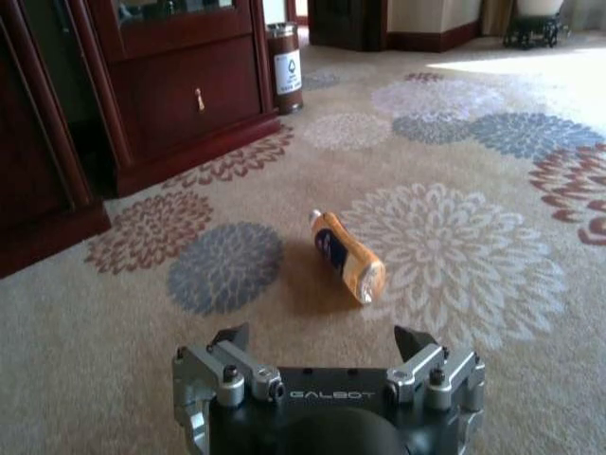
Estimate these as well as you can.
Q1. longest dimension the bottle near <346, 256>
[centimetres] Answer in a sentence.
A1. The length of the bottle near <346, 256> is about 20.4 centimeters.

